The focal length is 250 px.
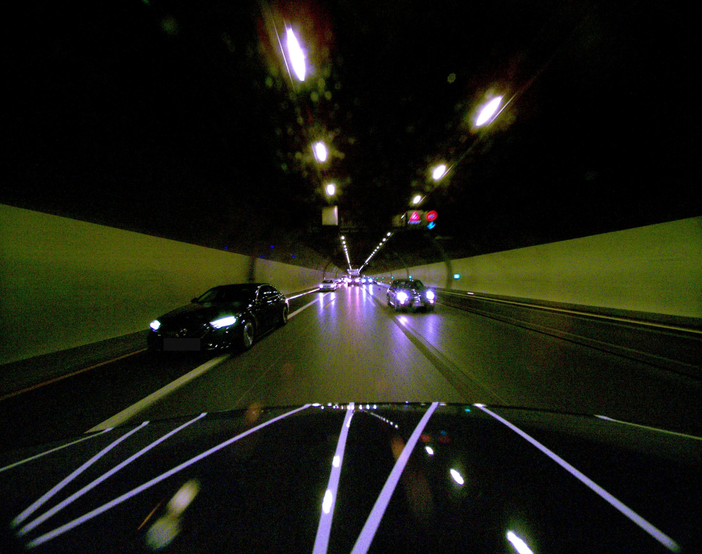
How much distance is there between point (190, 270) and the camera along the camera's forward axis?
1016cm

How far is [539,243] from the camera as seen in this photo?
13.1 meters

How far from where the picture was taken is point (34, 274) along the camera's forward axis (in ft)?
17.0

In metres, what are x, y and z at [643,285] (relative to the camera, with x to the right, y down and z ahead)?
(10.15, 0.19, 8.60)

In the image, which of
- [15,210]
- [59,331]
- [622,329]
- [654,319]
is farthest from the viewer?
[654,319]

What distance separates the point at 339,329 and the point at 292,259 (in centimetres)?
1861

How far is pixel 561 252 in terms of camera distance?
39.1 ft

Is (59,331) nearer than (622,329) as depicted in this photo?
Yes

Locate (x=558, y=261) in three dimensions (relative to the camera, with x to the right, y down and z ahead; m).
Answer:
(10.20, -0.87, 12.21)

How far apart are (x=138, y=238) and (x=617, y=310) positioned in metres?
16.7

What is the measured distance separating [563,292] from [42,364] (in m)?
17.8

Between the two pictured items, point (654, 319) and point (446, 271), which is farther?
point (446, 271)

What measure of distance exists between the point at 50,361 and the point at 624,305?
55.0 feet

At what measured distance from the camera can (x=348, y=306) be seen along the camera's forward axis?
14202 mm

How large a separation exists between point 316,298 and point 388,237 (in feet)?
66.5

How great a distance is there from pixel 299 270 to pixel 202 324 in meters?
25.3

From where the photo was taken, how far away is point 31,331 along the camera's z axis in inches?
197

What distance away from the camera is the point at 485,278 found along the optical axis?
19.1 metres

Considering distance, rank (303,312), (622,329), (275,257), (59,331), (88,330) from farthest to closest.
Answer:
(275,257) → (303,312) → (622,329) → (88,330) → (59,331)

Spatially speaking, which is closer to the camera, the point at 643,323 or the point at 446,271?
the point at 643,323

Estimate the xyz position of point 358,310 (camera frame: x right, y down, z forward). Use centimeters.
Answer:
(31, 152, 1206)

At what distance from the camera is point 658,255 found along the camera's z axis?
8.14 m

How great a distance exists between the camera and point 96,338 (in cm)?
616
